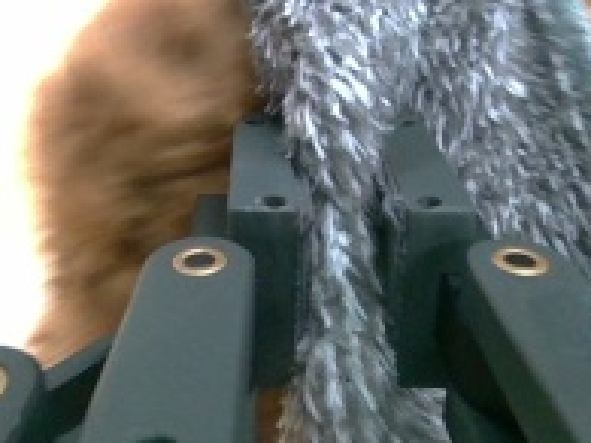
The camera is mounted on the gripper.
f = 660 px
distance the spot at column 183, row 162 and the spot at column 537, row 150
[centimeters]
Around 6.0 cm.
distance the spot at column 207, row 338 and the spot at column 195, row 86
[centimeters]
Around 5.7 cm.
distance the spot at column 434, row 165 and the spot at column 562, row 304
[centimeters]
Around 2.9 cm.
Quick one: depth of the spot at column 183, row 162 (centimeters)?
Around 11.3 cm.
